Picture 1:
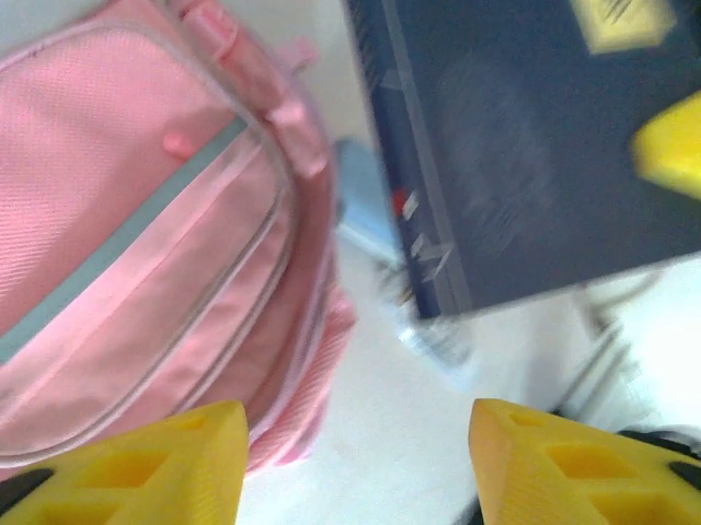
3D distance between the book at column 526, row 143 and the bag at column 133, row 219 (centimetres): 18.4
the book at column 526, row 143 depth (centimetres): 13.1
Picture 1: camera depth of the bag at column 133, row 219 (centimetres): 21.5
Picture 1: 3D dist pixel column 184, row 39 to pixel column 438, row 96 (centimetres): 21.7
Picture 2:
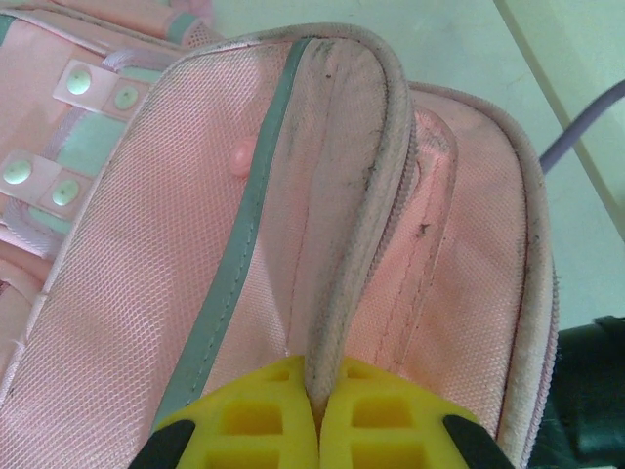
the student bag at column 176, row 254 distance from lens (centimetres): 14.4
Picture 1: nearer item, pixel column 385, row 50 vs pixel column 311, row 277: pixel column 385, row 50
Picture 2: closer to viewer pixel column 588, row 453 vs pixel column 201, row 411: pixel column 201, row 411
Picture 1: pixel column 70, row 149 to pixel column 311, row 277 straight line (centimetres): 14.7
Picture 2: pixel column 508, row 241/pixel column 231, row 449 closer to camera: pixel column 231, row 449
